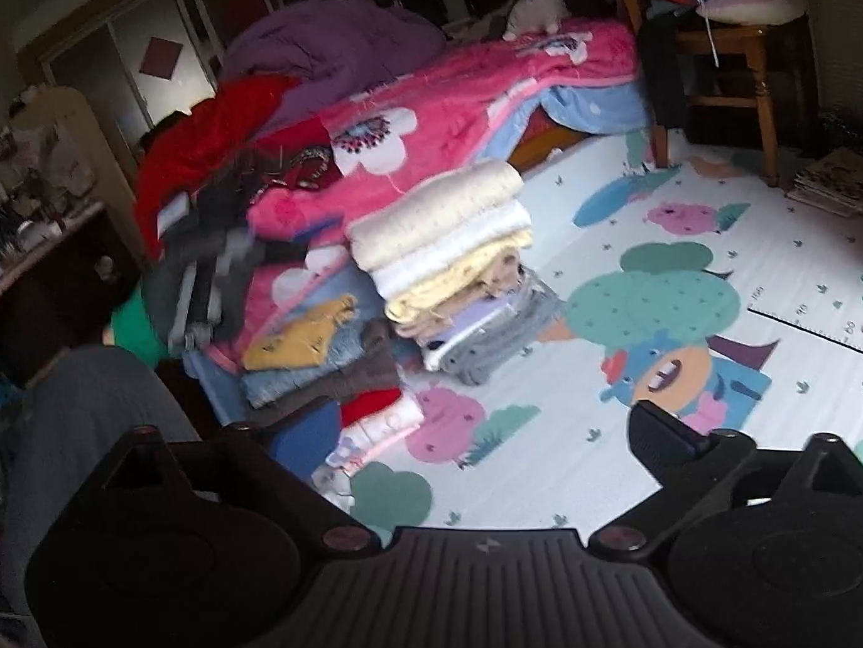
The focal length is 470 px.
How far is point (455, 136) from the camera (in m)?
0.92
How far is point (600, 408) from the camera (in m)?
0.70
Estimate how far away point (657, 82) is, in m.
1.11
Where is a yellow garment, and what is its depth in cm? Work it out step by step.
Position in the image: (464, 271)
Edges: (388, 317), (530, 233)
Span in the image = sqrt((530 - 388)^2 + (317 - 233)^2) = 165 px
Physical span ≈ 28.4 cm
Depth = focal length * physical span / span in the image = 470 * 28.4 / 165 = 80.9 cm
